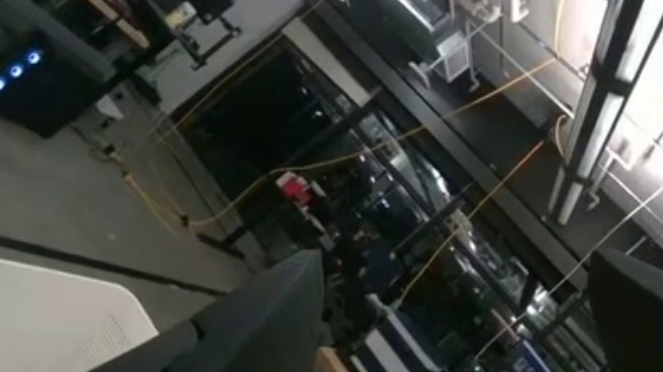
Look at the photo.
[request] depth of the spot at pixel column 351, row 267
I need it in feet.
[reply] I'd estimate 15.4 ft.
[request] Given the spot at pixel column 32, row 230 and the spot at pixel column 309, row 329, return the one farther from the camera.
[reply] The spot at pixel column 32, row 230 is more distant.
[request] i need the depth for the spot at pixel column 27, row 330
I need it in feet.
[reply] 1.7 ft or so.
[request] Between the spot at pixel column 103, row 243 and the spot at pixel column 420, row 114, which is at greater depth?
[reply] the spot at pixel column 420, row 114
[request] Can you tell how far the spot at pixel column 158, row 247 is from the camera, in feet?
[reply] The camera is 12.7 ft from the spot at pixel column 158, row 247.
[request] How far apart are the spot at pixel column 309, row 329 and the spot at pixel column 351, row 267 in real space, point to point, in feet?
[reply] Roughly 15.3 ft in a straight line.
